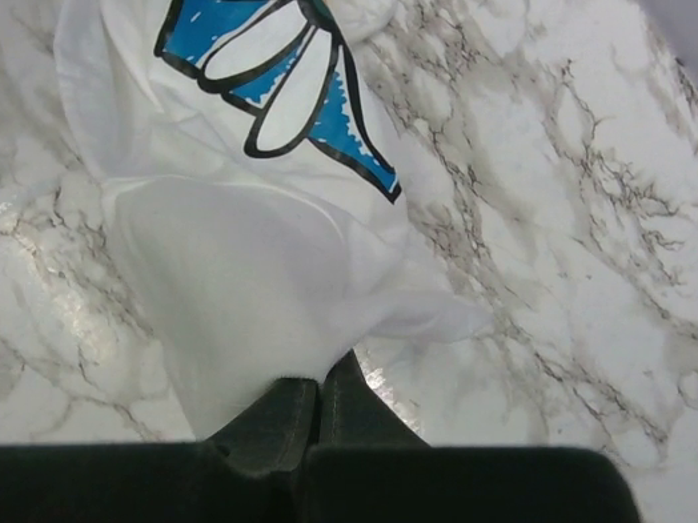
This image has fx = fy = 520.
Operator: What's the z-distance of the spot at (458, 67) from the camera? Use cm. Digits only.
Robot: 40.8
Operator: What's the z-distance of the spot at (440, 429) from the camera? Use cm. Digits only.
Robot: 38.1
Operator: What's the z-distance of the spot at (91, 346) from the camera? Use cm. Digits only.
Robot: 36.2
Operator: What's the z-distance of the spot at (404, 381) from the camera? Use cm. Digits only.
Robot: 38.2
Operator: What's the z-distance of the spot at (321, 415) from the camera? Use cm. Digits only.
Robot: 9.2
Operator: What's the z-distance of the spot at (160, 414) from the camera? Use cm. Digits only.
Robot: 36.2
